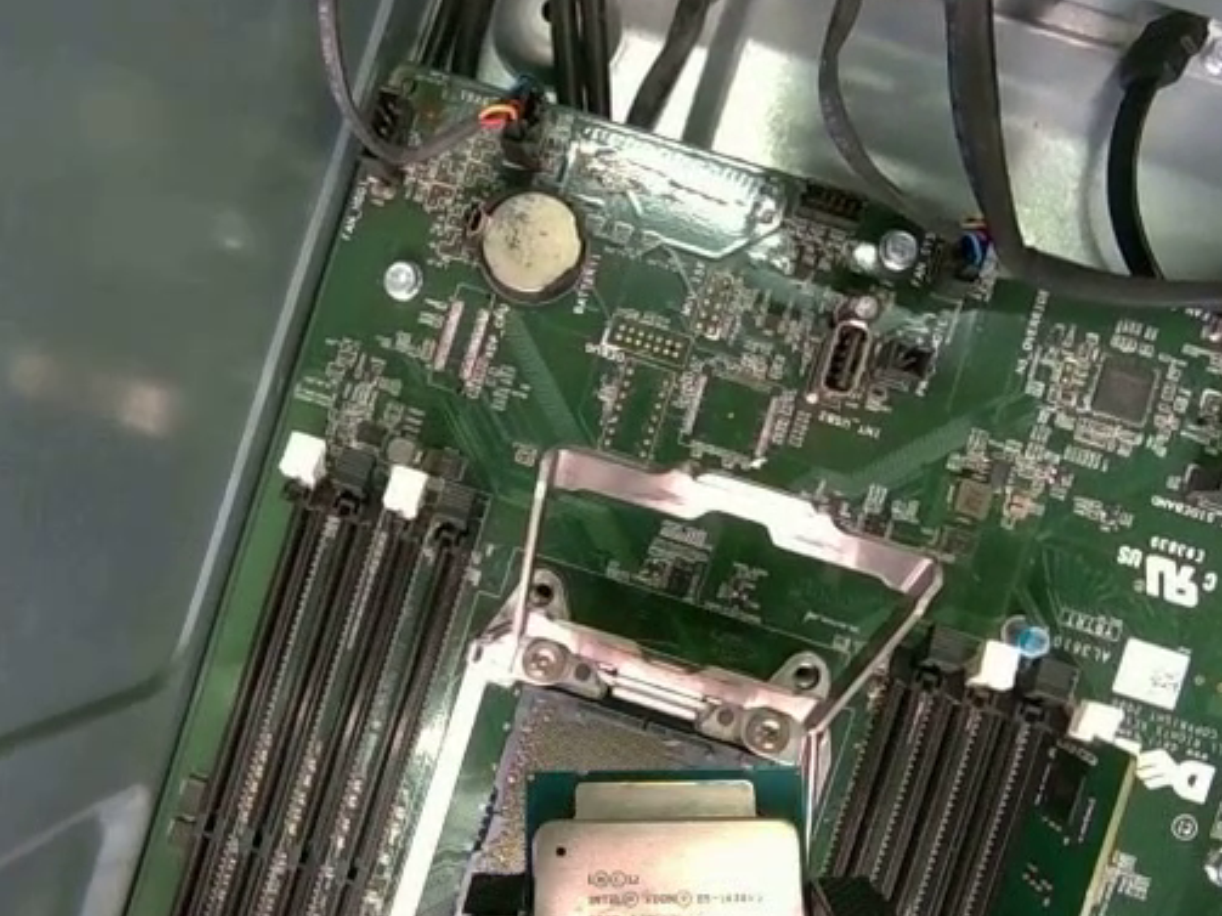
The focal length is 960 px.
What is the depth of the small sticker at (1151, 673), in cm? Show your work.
Physical size ≈ 1.3 cm
Opposite edges: (1121, 664), (1182, 683)
Apparent size = √((1182 − 1121)² + (683 − 664)²) = 64 px
Distance from the camera = focal length × physical size ÷ apparent size = 960 × 1.3 ÷ 64 = 19.5 cm
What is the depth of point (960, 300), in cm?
19.4
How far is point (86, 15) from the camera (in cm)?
11.1
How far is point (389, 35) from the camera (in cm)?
19.5
